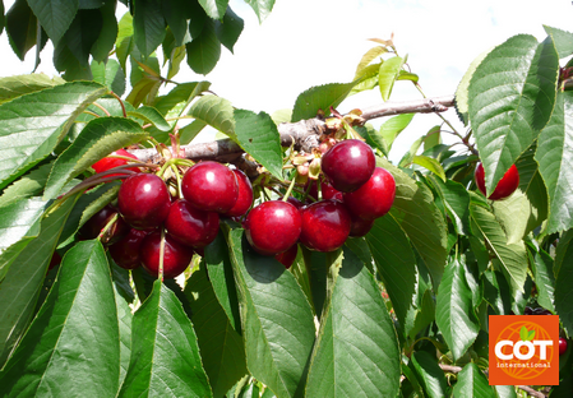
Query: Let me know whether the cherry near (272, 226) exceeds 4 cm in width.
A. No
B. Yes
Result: A
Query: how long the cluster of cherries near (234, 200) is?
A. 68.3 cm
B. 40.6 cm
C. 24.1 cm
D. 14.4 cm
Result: D
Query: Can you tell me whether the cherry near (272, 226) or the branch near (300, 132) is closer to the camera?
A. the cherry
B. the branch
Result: A
